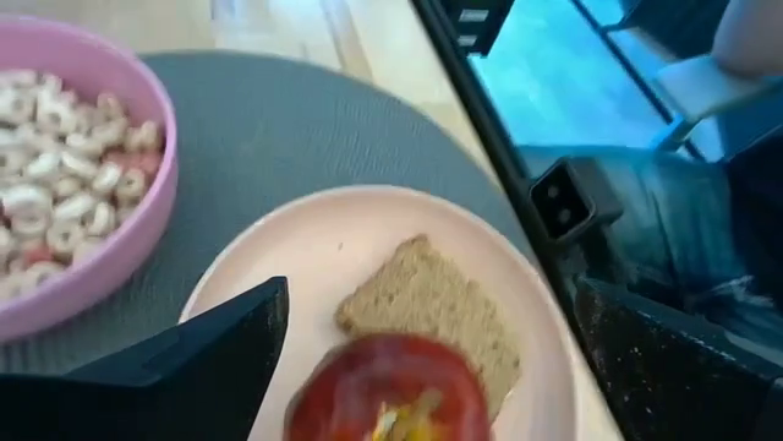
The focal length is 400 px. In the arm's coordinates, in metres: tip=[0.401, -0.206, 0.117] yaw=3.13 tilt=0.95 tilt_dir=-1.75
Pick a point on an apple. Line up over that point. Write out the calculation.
Apple: pixel (389, 392)
Where the gripper would land: (401, 333)
Error right in the image ≈ -0.005 m
Error up in the image ≈ -0.020 m
Image right, in the arm's axes = (cos(yaw), sin(yaw)) = (cos(3.13), sin(3.13)) = (-1.000, 0.012)
Image up, in the arm's axes = (-sin(yaw), cos(yaw)) = (-0.012, -1.000)
Move = error right × image right + error up × image up = -0.005 × (-1.000, 0.012) + (-0.020) × (-0.012, -1.000) = (0.005, 0.020) m
Goal = tip + move = (0.401, -0.206) + (0.005, 0.020) = (0.406, -0.186) m
Length of the move = √(0.005² + 0.020²) = 0.021 m
Already lined up (within 0.02 m)? 0.021 ≥ 0.02, so no
